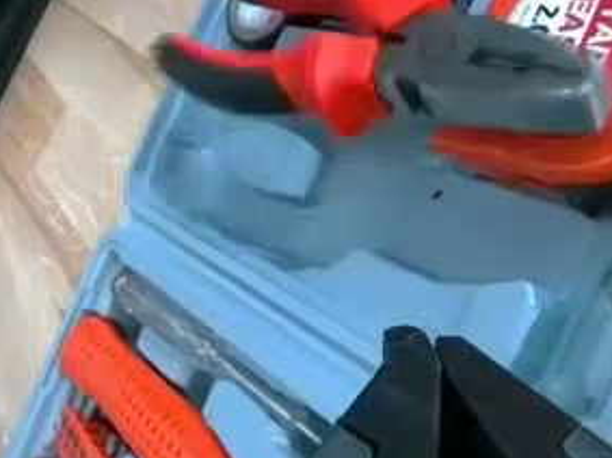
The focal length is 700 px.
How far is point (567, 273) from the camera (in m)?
0.150
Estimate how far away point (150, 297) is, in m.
0.230
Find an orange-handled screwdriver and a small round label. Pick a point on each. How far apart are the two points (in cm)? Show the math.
Orange-handled screwdriver: pixel (161, 422), depth ≈ 20.6 cm
Small round label: pixel (606, 3), depth ≈ 14.1 cm
Difference in the image plane ≈ 14.9 cm
Depth difference = 20.6 − 14.1 = 6.5 cm
Distance = √(difference in the image plane² + depth difference²) = √(14.9² + 6.5²) = 16.3 cm
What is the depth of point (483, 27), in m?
0.148
